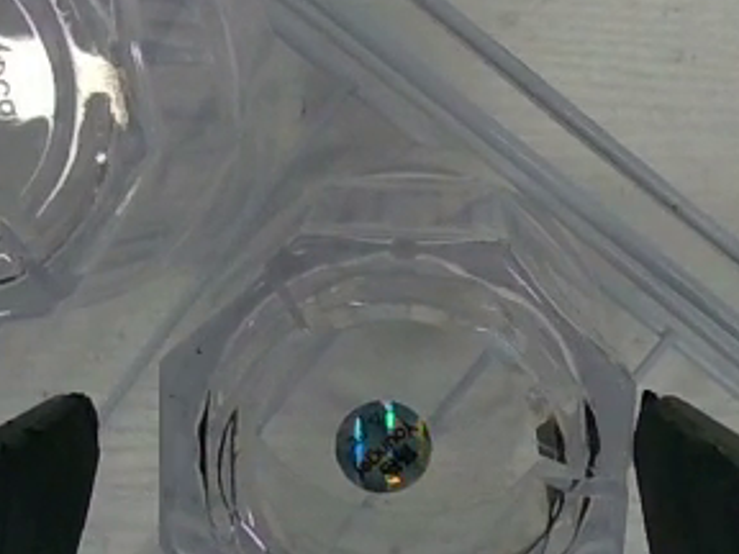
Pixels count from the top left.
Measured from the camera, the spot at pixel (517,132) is 9.1 inches away.
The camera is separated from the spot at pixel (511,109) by 9.0 inches.
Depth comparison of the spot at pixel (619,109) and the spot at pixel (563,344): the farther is the spot at pixel (619,109).
